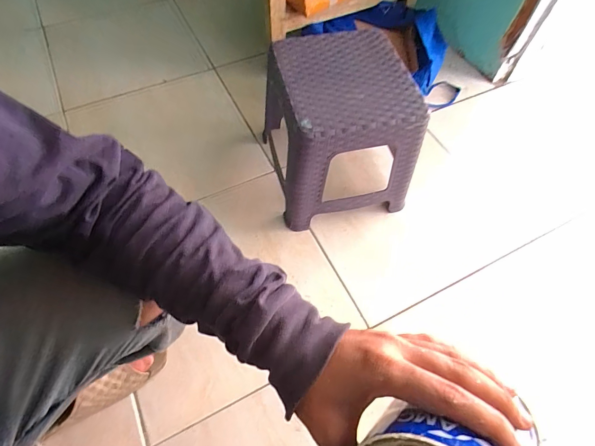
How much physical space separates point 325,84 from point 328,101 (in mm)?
33

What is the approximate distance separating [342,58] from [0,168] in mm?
574

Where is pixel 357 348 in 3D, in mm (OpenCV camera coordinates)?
(38, 80, 221)

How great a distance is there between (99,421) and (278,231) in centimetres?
43.9

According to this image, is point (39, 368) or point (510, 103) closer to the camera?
point (39, 368)

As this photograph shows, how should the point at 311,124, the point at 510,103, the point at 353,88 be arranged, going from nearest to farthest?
the point at 311,124
the point at 353,88
the point at 510,103

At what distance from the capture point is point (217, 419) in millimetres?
547

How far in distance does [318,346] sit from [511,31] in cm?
109.5

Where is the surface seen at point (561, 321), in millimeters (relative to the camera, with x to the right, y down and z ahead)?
(652, 244, 861)

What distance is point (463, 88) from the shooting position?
995mm

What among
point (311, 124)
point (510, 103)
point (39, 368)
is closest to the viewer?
point (39, 368)

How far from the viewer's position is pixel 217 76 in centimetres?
99.8

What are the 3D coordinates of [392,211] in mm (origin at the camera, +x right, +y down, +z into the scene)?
(207, -25, 759)

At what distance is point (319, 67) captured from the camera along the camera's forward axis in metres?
0.64

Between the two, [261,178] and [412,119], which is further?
[261,178]

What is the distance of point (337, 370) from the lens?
8.61 inches

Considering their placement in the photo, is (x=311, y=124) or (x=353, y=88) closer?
(x=311, y=124)

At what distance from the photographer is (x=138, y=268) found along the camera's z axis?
25.9 centimetres

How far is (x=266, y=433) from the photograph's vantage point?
537 millimetres

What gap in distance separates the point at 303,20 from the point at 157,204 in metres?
0.80

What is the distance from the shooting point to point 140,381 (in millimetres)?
560

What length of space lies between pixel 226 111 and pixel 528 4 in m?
0.83

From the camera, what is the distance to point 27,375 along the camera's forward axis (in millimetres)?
324
